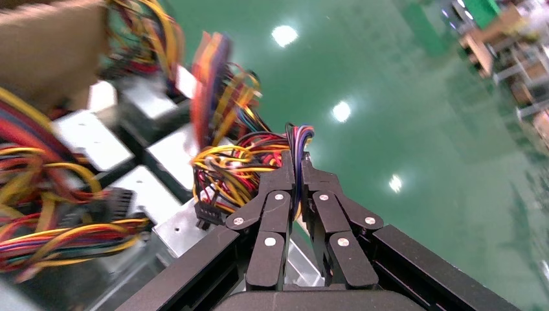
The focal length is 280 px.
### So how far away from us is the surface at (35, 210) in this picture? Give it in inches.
around 8.5 in

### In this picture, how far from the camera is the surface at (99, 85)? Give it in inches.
around 14.8 in

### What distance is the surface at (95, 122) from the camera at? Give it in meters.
around 0.282 m

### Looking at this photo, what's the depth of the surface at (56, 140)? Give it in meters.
around 0.219 m

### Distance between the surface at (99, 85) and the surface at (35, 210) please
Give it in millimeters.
around 216 mm

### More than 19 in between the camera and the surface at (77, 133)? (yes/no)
no

